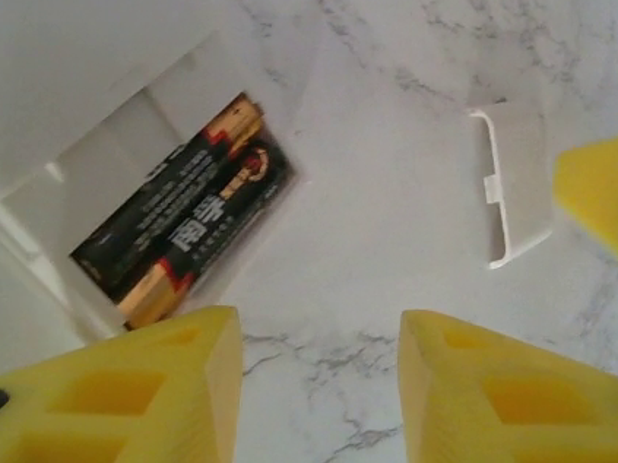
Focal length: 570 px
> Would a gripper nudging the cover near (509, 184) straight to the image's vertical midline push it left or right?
left
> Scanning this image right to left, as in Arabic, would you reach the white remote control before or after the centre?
after
